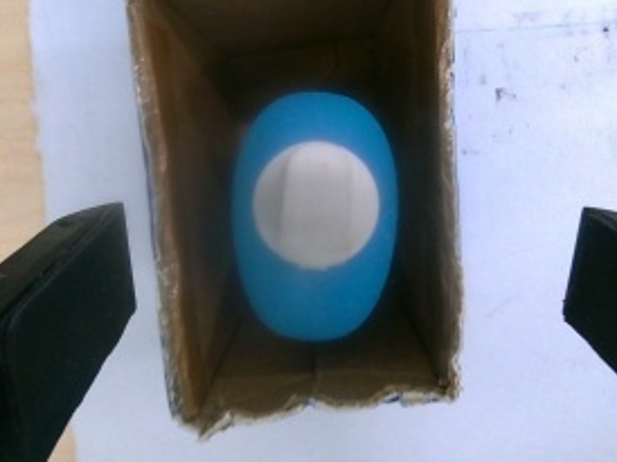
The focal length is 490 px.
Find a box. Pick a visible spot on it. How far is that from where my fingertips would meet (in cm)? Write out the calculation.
Where the fingertips would meet: pixel (339, 224), depth ≈ 11.4 cm
Box: pixel (278, 7), depth ≈ 20.8 cm
Ahead = object depth - fingertip depth = 20.8 - 11.4 = 9.4 cm
Right of the fingertips ≈ -1.8 cm
Down from the fingertips ≈ -8.6 cm
Total distance = sqrt(ahead^2 + right^2 + down^2) = sqrt(9.4^2 + (-1.8)^2 + (-8.6)^2) = 12.9 cm
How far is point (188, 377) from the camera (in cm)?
16.5
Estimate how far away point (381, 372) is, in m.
0.173
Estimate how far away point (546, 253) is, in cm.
31.5
